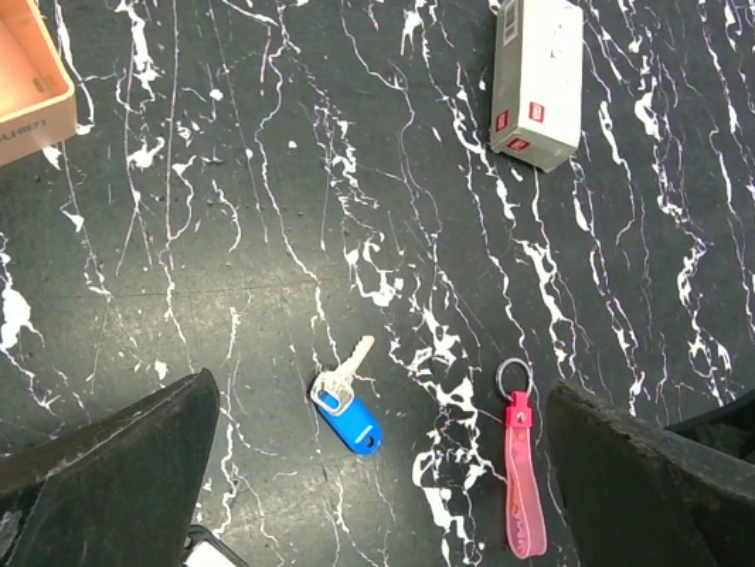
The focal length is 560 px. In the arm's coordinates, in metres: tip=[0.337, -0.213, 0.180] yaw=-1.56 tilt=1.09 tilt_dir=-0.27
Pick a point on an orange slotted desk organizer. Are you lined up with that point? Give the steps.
Orange slotted desk organizer: pixel (24, 71)
Where the gripper would land, going straight down: (236, 390)
Error right in the picture ≈ -0.108 m
Error up in the picture ≈ 0.151 m
Picture right, in the arm's axes = (cos(yaw), sin(yaw)) = (cos(-1.56), sin(-1.56)) = (0.011, -1.000)
Picture up, in the arm's axes = (-sin(yaw), cos(yaw)) = (1.000, 0.011)
Move = error right × picture right + error up × picture up = -0.108 × (0.011, -1.000) + 0.151 × (1.000, 0.011) = (0.150, 0.110) m
Target = tip + move = (0.337, -0.213) + (0.150, 0.110) = (0.487, -0.103) m
Distance to move = √(0.150² + 0.110²) = 0.186 m
Lined up (within 0.02 m)? 0.186 ≥ 0.02, so no
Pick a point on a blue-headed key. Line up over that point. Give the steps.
Blue-headed key: pixel (340, 407)
Where the gripper would land, going straight down: (236, 390)
Error right in the picture ≈ 0.058 m
Error up in the picture ≈ -0.009 m
Picture right, in the arm's axes = (cos(yaw), sin(yaw)) = (cos(-1.56), sin(-1.56)) = (0.011, -1.000)
Picture up, in the arm's axes = (-sin(yaw), cos(yaw)) = (1.000, 0.011)
Move = error right × picture right + error up × picture up = 0.058 × (0.011, -1.000) + (-0.009) × (1.000, 0.011) = (-0.008, -0.058) m
Target = tip + move = (0.337, -0.213) + (-0.008, -0.058) = (0.329, -0.271) m
Distance to move = √((-0.008)² + (-0.058)²) = 0.059 m
Lined up before the move (within 0.02 m)? 0.059 ≥ 0.02, so no
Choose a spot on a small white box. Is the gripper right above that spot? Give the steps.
Small white box: pixel (534, 128)
Where the gripper would land, going straight down: (236, 390)
Error right in the picture ≈ 0.178 m
Error up in the picture ≈ 0.172 m
Picture right, in the arm's axes = (cos(yaw), sin(yaw)) = (cos(-1.56), sin(-1.56)) = (0.011, -1.000)
Picture up, in the arm's axes = (-sin(yaw), cos(yaw)) = (1.000, 0.011)
Move = error right × picture right + error up × picture up = 0.178 × (0.011, -1.000) + 0.172 × (1.000, 0.011) = (0.174, -0.176) m
Target = tip + move = (0.337, -0.213) + (0.174, -0.176) = (0.511, -0.389) m
Distance to move = √(0.174² + (-0.176)²) = 0.247 m
Lined up (within 0.02 m)? 0.247 ≥ 0.02, so no
